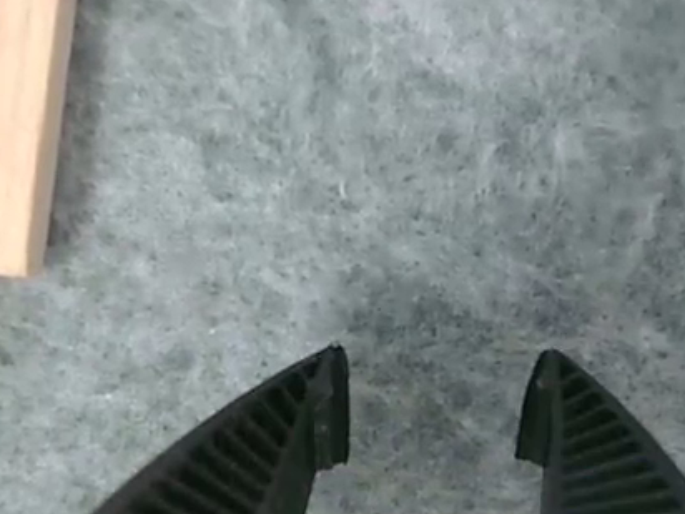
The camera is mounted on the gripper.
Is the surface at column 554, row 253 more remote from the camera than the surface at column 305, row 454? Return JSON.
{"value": true}
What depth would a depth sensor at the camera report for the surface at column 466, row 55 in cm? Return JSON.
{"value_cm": 13.6}
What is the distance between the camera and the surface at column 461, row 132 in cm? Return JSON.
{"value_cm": 13.7}
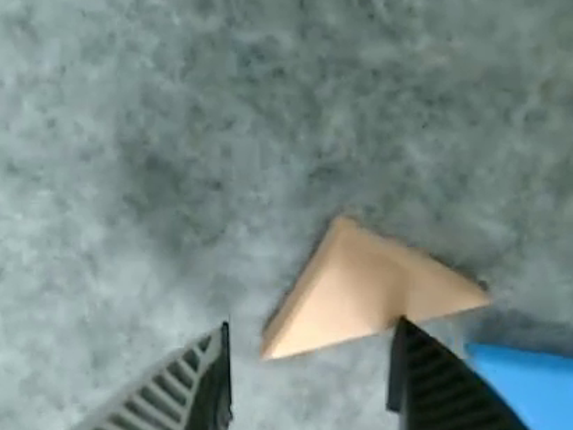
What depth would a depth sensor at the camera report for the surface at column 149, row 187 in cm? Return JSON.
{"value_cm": 13.6}
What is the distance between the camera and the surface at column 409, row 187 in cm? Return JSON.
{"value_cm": 13.3}
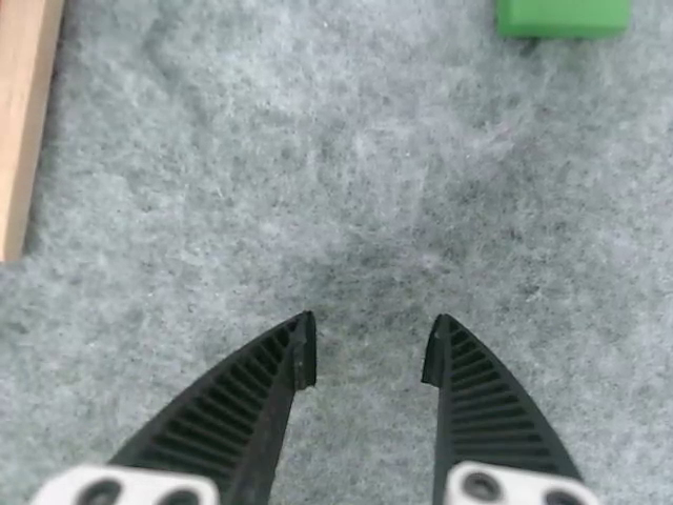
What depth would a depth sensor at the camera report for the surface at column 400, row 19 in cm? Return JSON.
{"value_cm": 14.1}
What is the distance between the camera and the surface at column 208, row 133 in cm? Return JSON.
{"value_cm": 13.7}
